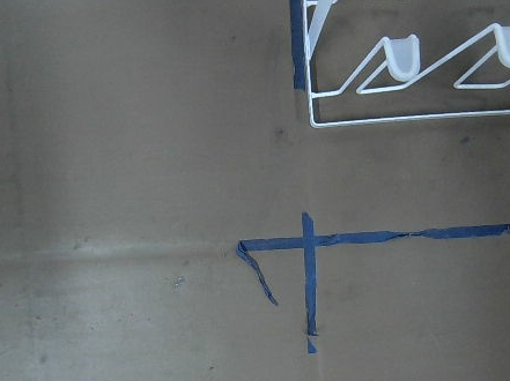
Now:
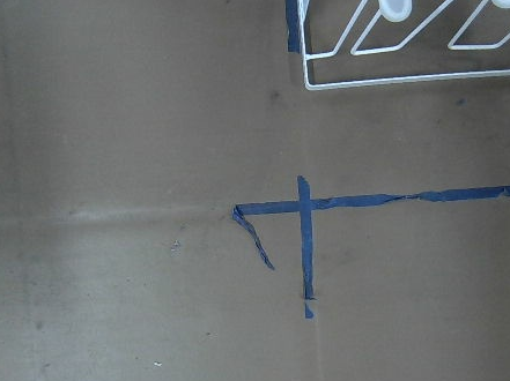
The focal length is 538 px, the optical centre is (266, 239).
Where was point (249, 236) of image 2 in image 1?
[252, 271]
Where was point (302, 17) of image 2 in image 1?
[308, 55]
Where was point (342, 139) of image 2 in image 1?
[347, 176]
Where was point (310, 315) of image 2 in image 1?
[313, 351]
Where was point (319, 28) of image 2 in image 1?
[326, 65]
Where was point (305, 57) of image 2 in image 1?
[311, 95]
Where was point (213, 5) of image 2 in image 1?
[219, 41]
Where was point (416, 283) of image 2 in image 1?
[419, 319]
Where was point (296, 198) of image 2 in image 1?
[300, 234]
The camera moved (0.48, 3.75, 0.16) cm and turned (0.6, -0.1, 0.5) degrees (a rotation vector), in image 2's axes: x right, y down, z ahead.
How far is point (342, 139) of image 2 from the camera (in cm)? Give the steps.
Same point in image 1: (347, 176)
Lens distortion: small
With the camera's turn undone = (347, 176) rotated by (-0.6, 0.1, -0.5) degrees = (347, 181)
Shift in y = 181 - 139 = 42 px
Pixels from centre = 181 - 239 = -58 px
Depth = (focal length × move down - pixels from centre × move ahead) / shift = (538 × 3.75 - (-58) × 0.16) / 42 = (2017.5 - (-9.28)) / 42 = 2026.78 / 42 = 48.3 cm
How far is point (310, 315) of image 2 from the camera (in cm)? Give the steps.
Same point in image 1: (313, 351)
Lens distortion: small
With the camera's turn undone = (313, 351) rotated by (-0.6, 0.1, -0.5) degrees = (315, 356)
Shift in y = 356 - 315 = 41 px
Pixels from centre = 356 - 239 = 117 px
Depth = (focal length × move down - pixels from centre × move ahead) / shift = (538 × 3.75 - 117 × 0.16) / 41 = (2017.5 - 18.72) / 41 = 1998.78 / 41 = 48.8 cm
